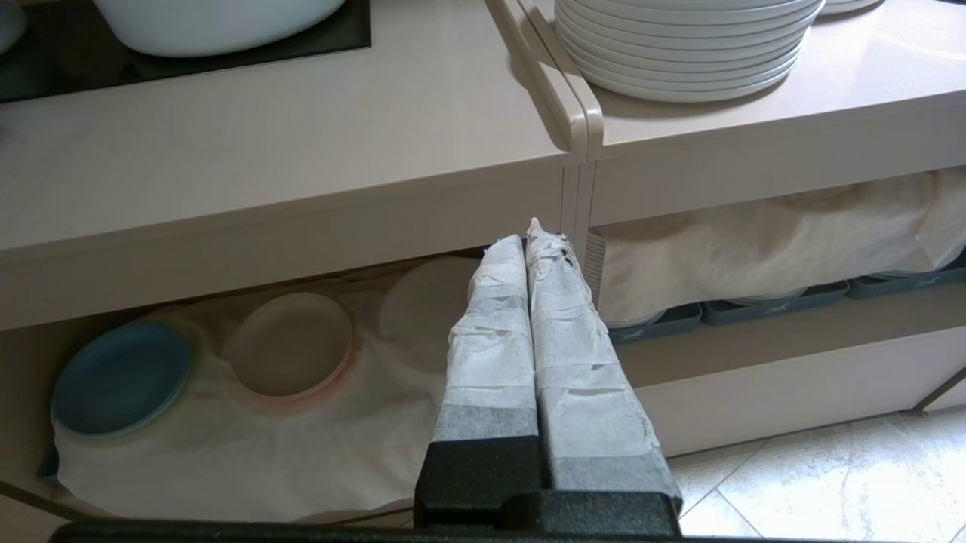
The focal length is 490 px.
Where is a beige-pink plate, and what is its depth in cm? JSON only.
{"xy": [290, 346], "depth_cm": 79.8}
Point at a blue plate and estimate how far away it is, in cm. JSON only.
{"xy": [120, 380], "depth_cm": 77.6}
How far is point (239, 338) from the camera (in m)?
0.788
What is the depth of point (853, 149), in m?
0.465
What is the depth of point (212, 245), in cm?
41.5
